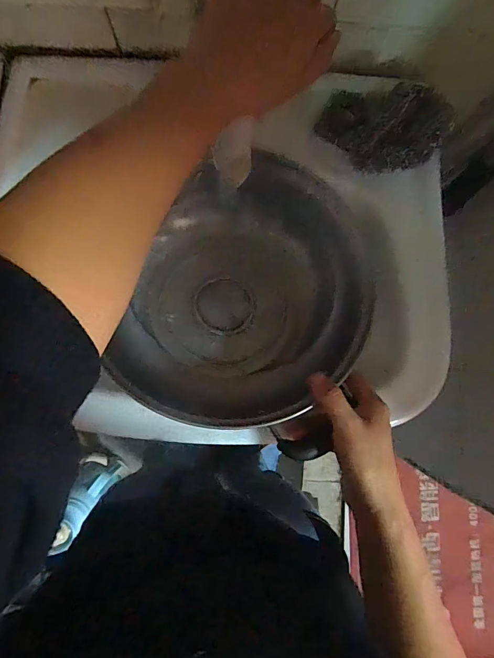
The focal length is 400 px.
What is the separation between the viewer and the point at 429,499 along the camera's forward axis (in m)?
1.204

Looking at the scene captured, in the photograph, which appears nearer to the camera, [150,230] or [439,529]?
[150,230]

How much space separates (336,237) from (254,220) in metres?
0.089

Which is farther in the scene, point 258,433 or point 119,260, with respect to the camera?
point 258,433

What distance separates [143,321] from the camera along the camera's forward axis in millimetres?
414

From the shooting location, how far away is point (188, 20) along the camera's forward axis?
348mm

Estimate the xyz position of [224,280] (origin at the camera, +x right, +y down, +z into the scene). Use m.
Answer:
(-0.025, -0.053, 0.438)

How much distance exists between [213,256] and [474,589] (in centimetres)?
130.4

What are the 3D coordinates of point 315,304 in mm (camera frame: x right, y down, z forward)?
(74, -26, 430)

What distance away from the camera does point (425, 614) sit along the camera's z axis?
27.5 cm

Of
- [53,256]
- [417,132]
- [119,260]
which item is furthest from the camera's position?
[417,132]

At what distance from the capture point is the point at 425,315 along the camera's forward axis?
407 millimetres

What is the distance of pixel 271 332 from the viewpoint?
0.435 m

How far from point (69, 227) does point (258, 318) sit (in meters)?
0.287

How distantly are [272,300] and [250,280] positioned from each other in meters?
0.033

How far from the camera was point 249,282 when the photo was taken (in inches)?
17.29

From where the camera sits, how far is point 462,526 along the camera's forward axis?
119.8 cm

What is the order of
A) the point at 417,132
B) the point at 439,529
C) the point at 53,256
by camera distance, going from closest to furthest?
the point at 53,256 < the point at 417,132 < the point at 439,529

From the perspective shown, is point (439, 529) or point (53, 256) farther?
point (439, 529)

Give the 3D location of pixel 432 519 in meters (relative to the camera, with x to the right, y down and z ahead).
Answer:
(0.561, 0.575, 1.217)

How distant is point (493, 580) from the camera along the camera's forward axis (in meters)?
1.170

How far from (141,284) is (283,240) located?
15.9cm

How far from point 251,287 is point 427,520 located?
1.136 m
